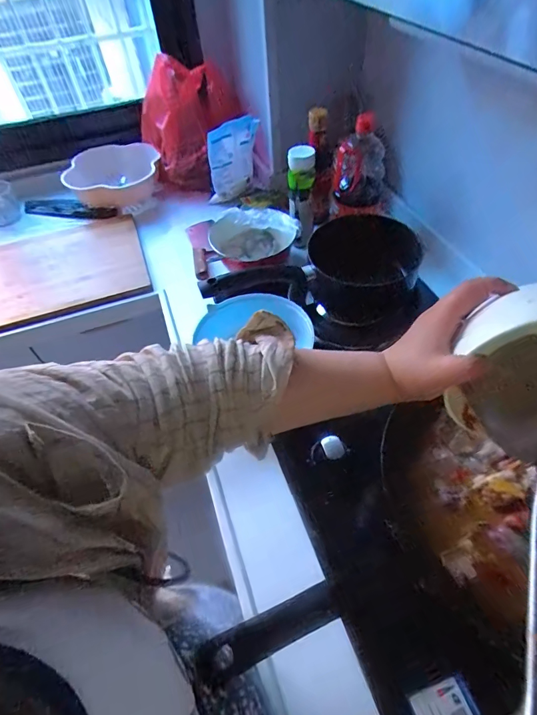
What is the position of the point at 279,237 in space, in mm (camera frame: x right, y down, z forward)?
(23, -256, 853)

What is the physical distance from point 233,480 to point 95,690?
40.6 cm

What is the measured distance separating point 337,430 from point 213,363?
30.0 cm

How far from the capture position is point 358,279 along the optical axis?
28.59 inches

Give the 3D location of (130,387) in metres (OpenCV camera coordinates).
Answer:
(-0.095, 0.021, 0.276)

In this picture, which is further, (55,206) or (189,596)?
(55,206)

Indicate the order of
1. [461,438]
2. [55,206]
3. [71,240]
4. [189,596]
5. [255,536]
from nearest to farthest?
[189,596] → [461,438] → [255,536] → [71,240] → [55,206]

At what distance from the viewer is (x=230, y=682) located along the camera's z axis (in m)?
0.33

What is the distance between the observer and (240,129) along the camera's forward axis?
0.94 meters

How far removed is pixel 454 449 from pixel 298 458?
209 millimetres

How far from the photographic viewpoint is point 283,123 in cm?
103.1

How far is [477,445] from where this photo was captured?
46.4 cm

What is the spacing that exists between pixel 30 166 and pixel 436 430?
4.017ft

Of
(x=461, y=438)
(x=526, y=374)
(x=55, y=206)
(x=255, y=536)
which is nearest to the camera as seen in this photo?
(x=526, y=374)

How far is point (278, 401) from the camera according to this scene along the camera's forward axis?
33.5 cm

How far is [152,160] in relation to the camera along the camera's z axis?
1.08 m

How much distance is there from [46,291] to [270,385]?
0.72 meters

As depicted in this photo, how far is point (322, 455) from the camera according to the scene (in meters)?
0.57

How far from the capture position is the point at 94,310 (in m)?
0.82

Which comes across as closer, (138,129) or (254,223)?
(254,223)

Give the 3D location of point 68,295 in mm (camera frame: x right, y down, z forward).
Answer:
(-419, -129, 837)

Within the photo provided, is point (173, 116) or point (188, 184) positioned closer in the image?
point (173, 116)

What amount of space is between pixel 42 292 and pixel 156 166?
1.654 ft
